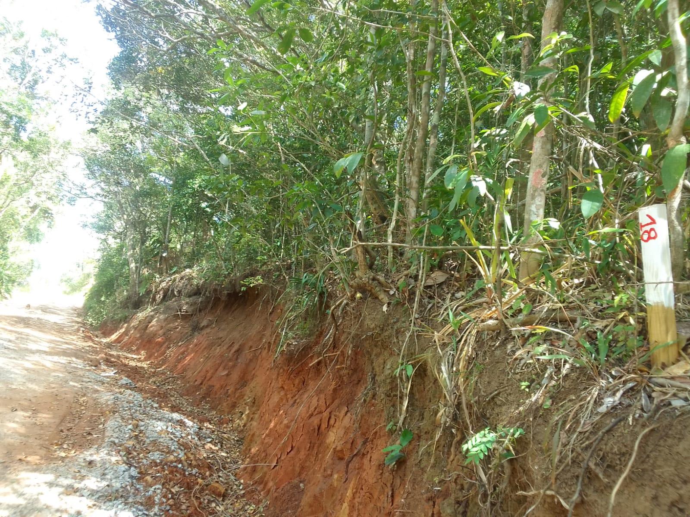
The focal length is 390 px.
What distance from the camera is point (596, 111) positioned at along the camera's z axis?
3760mm

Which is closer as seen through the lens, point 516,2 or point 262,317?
point 516,2

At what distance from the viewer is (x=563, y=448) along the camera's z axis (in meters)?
2.05

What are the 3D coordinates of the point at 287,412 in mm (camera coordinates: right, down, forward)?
(-805, 2177, 5508)

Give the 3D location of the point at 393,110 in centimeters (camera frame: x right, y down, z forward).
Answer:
(62, -187, 496)

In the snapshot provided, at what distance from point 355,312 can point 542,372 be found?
2.60 meters

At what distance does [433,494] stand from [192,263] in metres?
12.4

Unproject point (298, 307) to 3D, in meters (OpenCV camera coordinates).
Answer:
(-0.73, 0.76, 6.08)

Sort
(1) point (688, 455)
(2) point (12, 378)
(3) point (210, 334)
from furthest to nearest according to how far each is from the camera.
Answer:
(3) point (210, 334), (2) point (12, 378), (1) point (688, 455)

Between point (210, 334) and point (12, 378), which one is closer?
point (12, 378)

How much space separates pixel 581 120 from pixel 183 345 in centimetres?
1053

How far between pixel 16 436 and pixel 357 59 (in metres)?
5.99

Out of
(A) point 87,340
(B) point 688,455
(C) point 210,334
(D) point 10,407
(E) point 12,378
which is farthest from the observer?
(A) point 87,340

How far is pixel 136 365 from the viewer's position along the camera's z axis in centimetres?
1048

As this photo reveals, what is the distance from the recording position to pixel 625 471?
5.75 feet

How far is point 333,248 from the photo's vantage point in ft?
13.6

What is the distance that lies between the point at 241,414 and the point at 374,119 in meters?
5.26

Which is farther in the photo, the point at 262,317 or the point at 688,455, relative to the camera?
the point at 262,317

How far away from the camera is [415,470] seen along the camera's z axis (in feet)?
10.4

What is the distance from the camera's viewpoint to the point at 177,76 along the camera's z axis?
31.7ft

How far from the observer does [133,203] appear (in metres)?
16.5

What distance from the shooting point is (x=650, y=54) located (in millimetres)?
1738

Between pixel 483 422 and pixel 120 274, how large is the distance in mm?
20774
